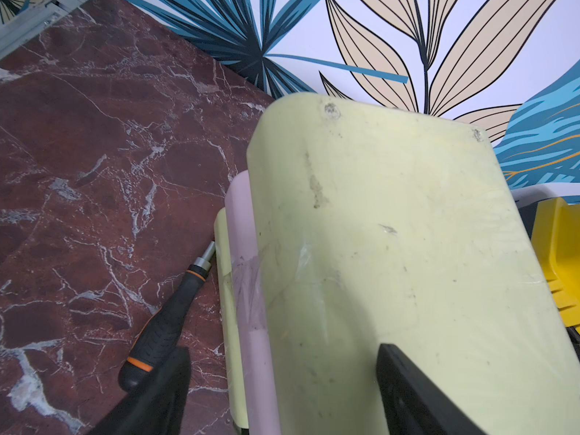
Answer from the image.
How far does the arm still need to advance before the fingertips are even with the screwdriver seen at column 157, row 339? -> It's 3.9 inches.
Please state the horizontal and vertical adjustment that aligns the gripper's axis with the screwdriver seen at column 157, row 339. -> You'd move 4.7 inches left and 4.6 inches down.
